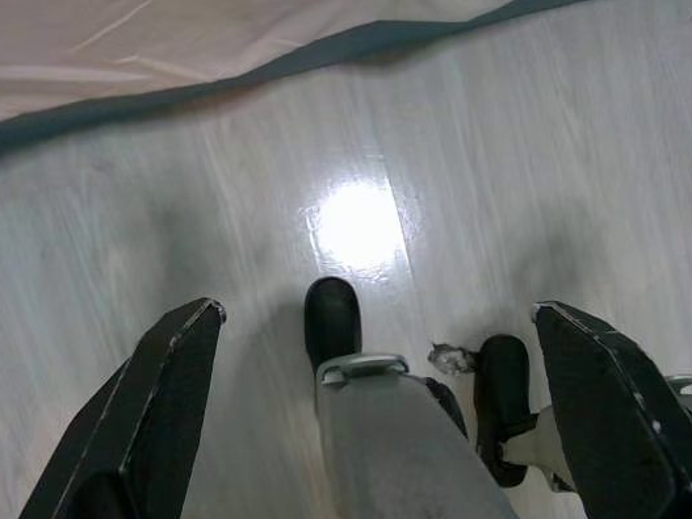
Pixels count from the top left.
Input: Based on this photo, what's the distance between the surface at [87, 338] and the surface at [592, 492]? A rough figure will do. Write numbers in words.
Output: Sixty-five centimetres.
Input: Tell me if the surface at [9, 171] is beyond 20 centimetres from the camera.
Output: Yes.
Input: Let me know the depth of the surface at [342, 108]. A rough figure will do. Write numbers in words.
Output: Sixty-four centimetres.
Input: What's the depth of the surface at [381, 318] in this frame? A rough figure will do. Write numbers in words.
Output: Sixty-seven centimetres.
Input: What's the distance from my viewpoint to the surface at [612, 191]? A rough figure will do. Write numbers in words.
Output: Sixty-nine centimetres.
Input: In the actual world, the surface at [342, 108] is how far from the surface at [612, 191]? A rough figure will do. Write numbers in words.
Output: Thirty-seven centimetres.
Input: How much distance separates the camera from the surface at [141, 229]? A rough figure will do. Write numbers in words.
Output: Sixty-three centimetres.
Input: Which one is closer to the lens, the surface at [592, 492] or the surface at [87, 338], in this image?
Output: The surface at [592, 492].
